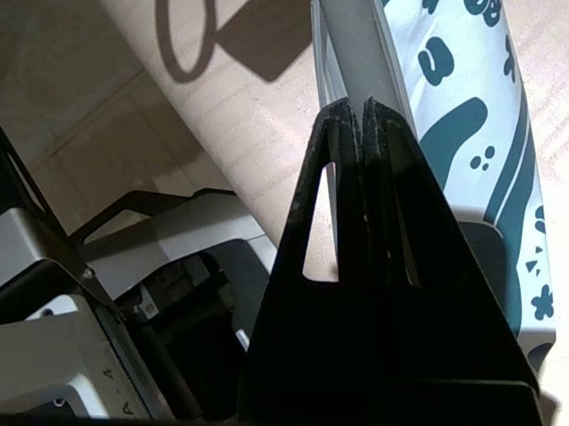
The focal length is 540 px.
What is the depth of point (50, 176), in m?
1.300
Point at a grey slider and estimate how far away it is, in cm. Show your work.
Position in the image: (352, 33)
Edge pixels: (326, 23), (376, 7)
Apparent size = √((376 - 326)² + (23 - 7)²) = 52 px
Real size ≈ 1.2 cm
Depth = focal length × real size / apparent size = 540 × 1.2 / 52 = 12.5 cm
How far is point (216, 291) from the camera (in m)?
0.891
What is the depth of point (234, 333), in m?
0.845
